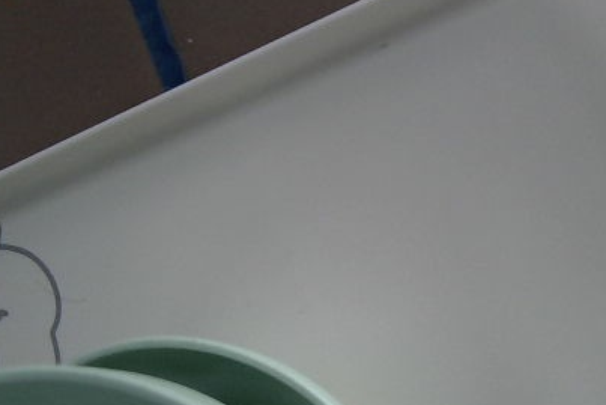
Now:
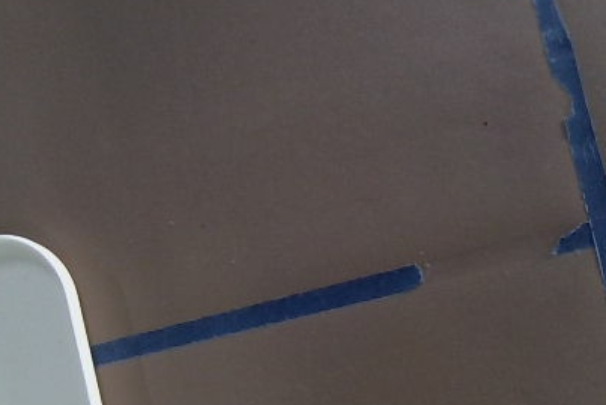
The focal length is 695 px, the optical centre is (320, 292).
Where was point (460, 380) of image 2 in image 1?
out of view
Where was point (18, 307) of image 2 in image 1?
out of view
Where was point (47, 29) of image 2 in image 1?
out of view
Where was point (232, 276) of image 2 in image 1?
out of view
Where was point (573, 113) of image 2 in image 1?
out of view
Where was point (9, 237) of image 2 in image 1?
out of view
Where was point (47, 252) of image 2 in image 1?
out of view
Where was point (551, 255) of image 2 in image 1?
out of view
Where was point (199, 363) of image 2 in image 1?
out of view
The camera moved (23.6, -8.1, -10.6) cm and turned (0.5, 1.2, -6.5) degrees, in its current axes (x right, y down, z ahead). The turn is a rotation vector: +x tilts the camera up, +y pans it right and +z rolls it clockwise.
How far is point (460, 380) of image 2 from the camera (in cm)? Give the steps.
In image 1: out of view, so can't triangulate
Depth ≈ 28.0 cm
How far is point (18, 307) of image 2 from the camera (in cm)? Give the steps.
In image 1: out of view, so can't triangulate
Depth ≈ 32.0 cm
